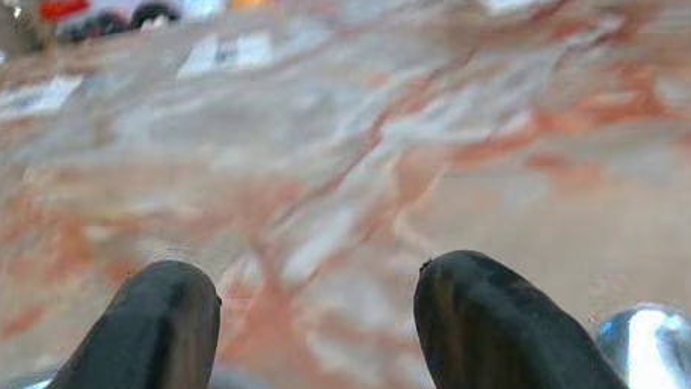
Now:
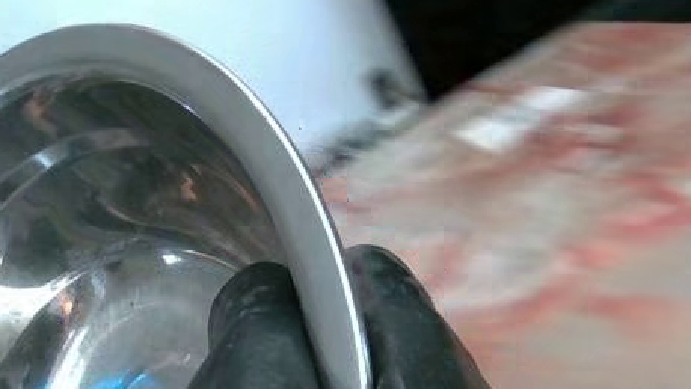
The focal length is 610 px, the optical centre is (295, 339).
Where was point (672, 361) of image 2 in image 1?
[563, 198]
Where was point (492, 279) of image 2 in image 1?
[432, 101]
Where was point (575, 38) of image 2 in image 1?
out of view
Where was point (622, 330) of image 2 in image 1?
[531, 167]
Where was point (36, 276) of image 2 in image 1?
out of view
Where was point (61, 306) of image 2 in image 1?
out of view
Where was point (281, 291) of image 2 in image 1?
on the gripper
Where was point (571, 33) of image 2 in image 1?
out of view
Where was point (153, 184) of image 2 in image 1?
out of view
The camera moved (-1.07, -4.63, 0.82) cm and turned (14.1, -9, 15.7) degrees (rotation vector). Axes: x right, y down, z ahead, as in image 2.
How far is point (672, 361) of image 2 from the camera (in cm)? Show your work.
Match in image 1: (563, 198)
Lens distortion: small
Without the rotation = (563, 198) rotated by (-14.1, 9, -15.7) degrees = (640, 261)
Parallax in y = 261 − 361 = -100 px
Pixels from centre = 261 − 339 = -78 px
Depth = (focal length × move down − pixels from centre × move ahead) / parallax = (610 × (-4.63) − (-78) × 0.82) / (-100) = (-2824.3 − (-63.96)) / (-100) = -2760.34 / (-100) = 27.6 cm
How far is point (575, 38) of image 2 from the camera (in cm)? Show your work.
Match in image 1: out of view, so can't triangulate
Estimated depth ≈ 80.1 cm
